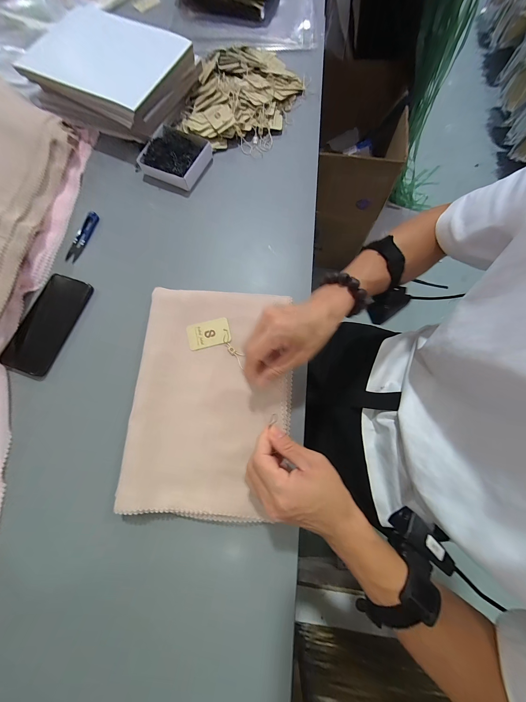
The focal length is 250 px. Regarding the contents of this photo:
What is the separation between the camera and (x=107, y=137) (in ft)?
1.70

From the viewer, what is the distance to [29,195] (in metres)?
0.43

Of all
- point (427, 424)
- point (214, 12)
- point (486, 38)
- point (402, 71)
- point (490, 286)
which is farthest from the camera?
point (486, 38)

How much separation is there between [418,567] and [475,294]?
295 mm

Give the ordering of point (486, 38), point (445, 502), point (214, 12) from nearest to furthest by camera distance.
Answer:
point (445, 502)
point (214, 12)
point (486, 38)

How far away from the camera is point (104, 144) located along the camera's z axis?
1.682 feet

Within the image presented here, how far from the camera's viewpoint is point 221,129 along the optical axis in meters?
0.49

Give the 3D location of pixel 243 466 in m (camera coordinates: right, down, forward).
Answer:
(-0.026, 0.156, 0.340)

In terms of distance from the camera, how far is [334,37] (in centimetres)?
69.4

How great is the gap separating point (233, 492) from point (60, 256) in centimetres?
48.8

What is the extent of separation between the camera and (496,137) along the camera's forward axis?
135.6cm

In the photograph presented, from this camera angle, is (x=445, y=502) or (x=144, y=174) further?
(x=144, y=174)

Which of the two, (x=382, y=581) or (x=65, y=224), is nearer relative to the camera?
(x=382, y=581)

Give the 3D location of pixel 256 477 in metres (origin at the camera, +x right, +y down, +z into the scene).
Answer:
(-0.007, 0.136, 0.270)

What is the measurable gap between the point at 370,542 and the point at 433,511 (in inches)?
4.29

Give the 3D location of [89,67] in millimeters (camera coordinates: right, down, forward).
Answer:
(-374, -613, 541)

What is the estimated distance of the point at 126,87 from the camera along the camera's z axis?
57.0cm

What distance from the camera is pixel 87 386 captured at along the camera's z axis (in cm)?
41.3

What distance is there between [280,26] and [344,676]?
1.46m

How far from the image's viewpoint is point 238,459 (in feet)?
1.12

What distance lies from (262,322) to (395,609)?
31.4 cm

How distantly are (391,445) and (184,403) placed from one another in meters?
0.33

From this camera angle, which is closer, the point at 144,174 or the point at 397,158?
the point at 144,174
